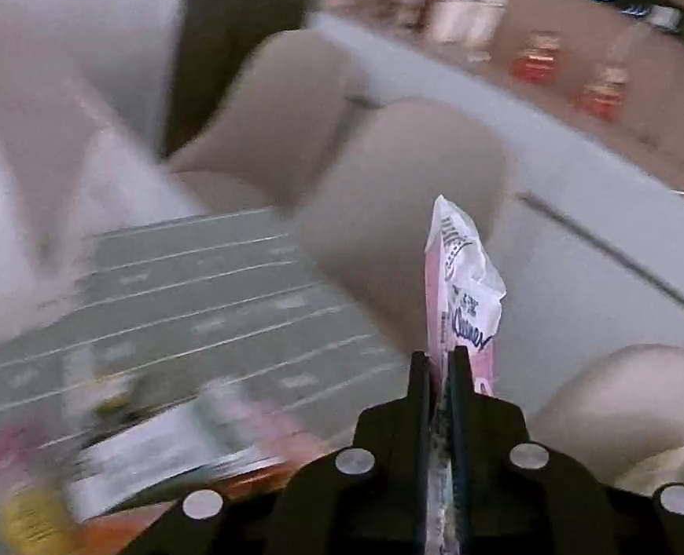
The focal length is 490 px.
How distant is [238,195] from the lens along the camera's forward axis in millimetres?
1316

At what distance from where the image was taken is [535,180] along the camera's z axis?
957 millimetres

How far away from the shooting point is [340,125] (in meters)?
1.168

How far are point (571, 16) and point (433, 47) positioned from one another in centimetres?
38.0

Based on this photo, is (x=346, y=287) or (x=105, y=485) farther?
(x=346, y=287)

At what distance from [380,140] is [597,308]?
597mm

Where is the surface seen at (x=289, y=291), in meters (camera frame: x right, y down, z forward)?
(-0.061, 0.016, 0.556)

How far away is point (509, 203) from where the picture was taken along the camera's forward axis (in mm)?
853

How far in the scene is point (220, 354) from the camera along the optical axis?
18.08 inches

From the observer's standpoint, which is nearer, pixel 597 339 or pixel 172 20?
pixel 597 339

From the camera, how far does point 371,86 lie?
117.9cm

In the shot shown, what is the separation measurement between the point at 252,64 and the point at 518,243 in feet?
2.899

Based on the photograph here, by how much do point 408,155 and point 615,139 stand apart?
461mm

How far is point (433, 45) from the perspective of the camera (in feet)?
3.653

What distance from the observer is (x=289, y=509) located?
0.068 metres

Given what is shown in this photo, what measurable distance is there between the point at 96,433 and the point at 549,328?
98.5cm

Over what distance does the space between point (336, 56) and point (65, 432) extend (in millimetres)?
1084

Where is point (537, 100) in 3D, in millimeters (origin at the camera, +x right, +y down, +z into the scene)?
(427, -399, 962)

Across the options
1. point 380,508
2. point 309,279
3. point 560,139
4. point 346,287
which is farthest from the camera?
point 346,287

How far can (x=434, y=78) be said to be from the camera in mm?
1043

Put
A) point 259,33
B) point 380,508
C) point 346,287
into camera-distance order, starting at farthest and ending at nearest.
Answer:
point 259,33 → point 346,287 → point 380,508

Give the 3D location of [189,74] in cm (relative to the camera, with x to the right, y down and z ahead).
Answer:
(-64.3, -79.4, 176.5)

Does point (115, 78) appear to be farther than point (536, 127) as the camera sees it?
Yes
